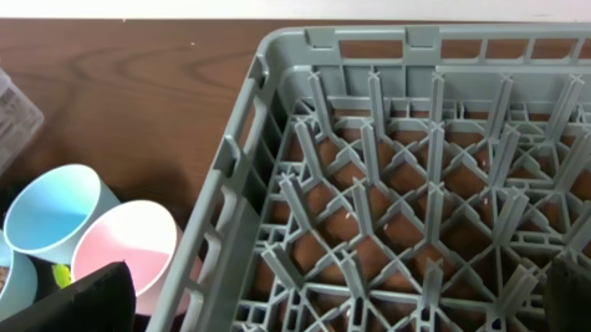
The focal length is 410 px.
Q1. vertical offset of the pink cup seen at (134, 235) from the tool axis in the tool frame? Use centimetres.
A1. 11.0 centimetres down

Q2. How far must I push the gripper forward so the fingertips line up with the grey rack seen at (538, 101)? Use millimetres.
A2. About 304 millimetres

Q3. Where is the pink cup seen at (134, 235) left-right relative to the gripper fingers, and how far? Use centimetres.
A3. 15.0 centimetres to the left

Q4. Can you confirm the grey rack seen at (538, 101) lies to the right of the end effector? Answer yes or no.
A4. Yes

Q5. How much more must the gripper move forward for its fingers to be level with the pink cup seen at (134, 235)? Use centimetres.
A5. About 16.7 centimetres

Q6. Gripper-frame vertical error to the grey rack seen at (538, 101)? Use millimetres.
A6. 51 millimetres down

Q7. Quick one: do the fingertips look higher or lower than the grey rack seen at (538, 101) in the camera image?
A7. Lower

